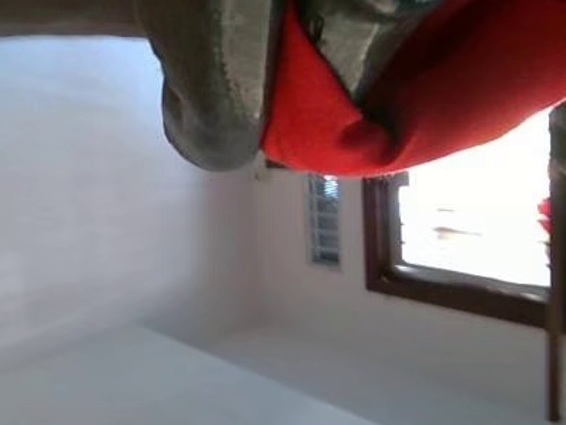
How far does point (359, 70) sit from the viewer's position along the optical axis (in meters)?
0.063

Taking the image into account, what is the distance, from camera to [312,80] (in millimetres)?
64

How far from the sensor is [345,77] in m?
0.064

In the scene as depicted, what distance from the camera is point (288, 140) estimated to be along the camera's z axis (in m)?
0.072

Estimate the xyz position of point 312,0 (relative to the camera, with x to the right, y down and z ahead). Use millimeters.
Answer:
(3, -22, 58)

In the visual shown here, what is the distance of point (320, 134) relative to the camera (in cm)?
7.1

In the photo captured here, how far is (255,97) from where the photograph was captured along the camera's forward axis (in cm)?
6.4

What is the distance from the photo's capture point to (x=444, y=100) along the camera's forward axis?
8.3cm

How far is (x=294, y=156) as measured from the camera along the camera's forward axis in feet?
0.249

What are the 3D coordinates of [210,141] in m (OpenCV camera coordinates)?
(-0.009, -0.009, 0.070)

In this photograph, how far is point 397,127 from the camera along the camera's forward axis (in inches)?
3.17
